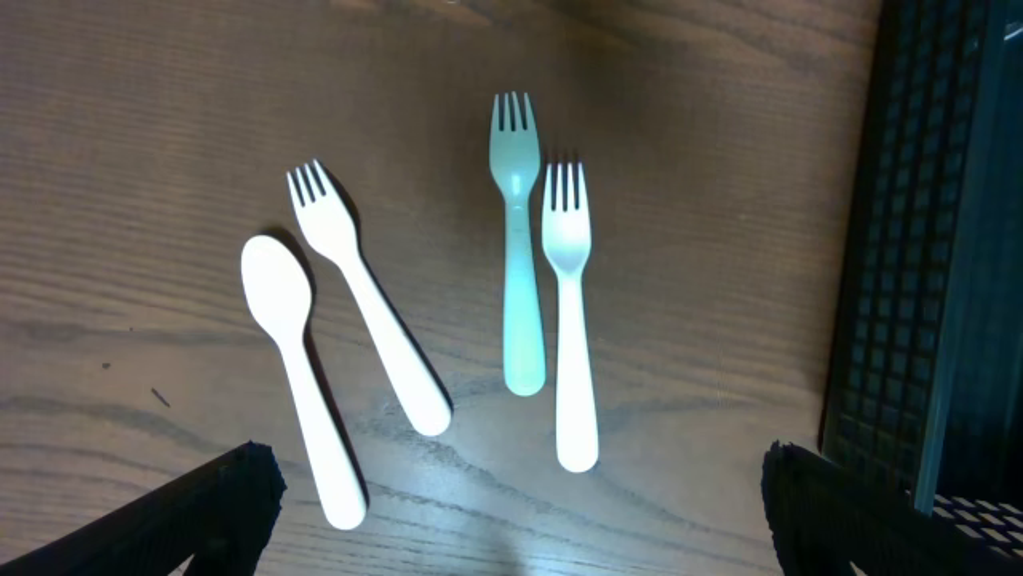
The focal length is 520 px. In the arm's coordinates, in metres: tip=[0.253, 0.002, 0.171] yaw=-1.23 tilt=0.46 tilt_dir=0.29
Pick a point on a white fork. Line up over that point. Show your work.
White fork: at (566, 205)
Going straight down, the gripper lands at: (505, 354)
Offset right in the picture ≈ 0.031 m
Offset up in the picture ≈ 0.078 m
Picture right, in the arm's axes = (cos(yaw), sin(yaw)) = (cos(-1.23), sin(-1.23)) = (0.334, -0.942)
Picture up, in the arm's axes = (-sin(yaw), cos(yaw)) = (0.942, 0.334)
Move = offset right × picture right + offset up × picture up = 0.031 × (0.334, -0.942) + 0.078 × (0.942, 0.334) = (0.084, -0.003) m
Goal = tip + move = (0.253, 0.002) + (0.084, -0.003) = (0.337, -0.001) m
Distance to move = √(0.084² + (-0.003)²) = 0.084 m
Lined up already (within 0.02 m)? 0.084 ≥ 0.02, so no
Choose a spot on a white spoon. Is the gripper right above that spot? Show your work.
White spoon: at (278, 293)
Going straight down, the gripper lands at: (505, 354)
Offset right in the picture ≈ -0.119 m
Offset up in the picture ≈ 0.030 m
Picture right, in the arm's axes = (cos(yaw), sin(yaw)) = (cos(-1.23), sin(-1.23)) = (0.334, -0.942)
Picture up, in the arm's axes = (-sin(yaw), cos(yaw)) = (0.942, 0.334)
Move = offset right × picture right + offset up × picture up = -0.119 × (0.334, -0.942) + 0.030 × (0.942, 0.334) = (-0.011, 0.122) m
Goal = tip + move = (0.253, 0.002) + (-0.011, 0.122) = (0.242, 0.124) m
Distance to move = √((-0.011)² + 0.122²) = 0.122 m
Lined up (within 0.02 m)? 0.122 ≥ 0.02, so no
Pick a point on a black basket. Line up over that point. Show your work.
Black basket: at (924, 399)
Going straight down, the gripper lands at: (505, 354)
Offset right in the picture ≈ 0.170 m
Offset up in the picture ≈ -0.009 m
Picture right, in the arm's axes = (cos(yaw), sin(yaw)) = (cos(-1.23), sin(-1.23)) = (0.334, -0.942)
Picture up, in the arm's axes = (-sin(yaw), cos(yaw)) = (0.942, 0.334)
Move = offset right × picture right + offset up × picture up = 0.170 × (0.334, -0.942) + (-0.009) × (0.942, 0.334) = (0.048, -0.163) m
Goal = tip + move = (0.253, 0.002) + (0.048, -0.163) = (0.301, -0.161) m
Distance to move = √(0.048² + (-0.163)²) = 0.170 m
Lined up already (within 0.02 m)? 0.170 ≥ 0.02, so no
